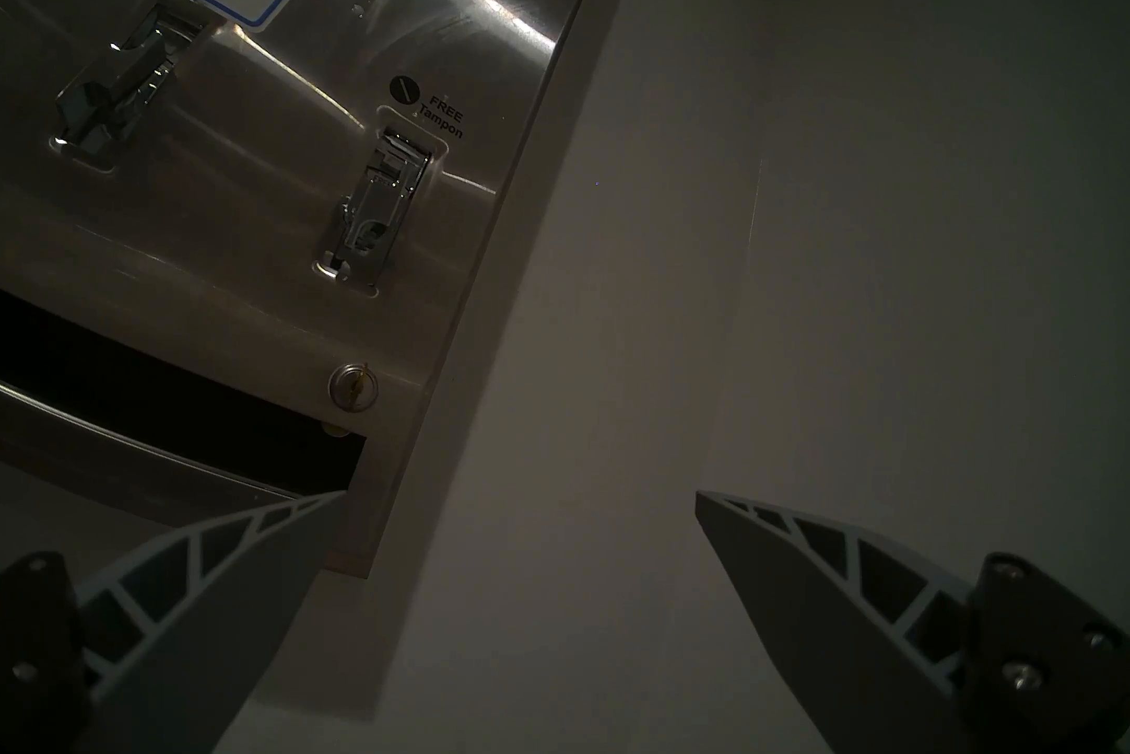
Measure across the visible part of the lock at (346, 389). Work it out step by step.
Real span ≈ 2.2 cm
Endpoints: (328, 393), (378, 384)
Span in the image = √((378 − 328)² + (393 − 384)²) = 51 px
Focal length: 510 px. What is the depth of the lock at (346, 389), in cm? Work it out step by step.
Depth = focal length × real span ÷ span in the image = 510 × 2.2 ÷ 51 = 22.0 cm
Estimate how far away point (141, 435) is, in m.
0.19
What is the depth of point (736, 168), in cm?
48.5
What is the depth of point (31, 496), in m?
0.20
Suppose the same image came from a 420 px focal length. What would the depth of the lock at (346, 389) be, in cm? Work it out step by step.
Depth = focal length × real span ÷ span in the image = 420 × 2.2 ÷ 51 = 18.1 cm
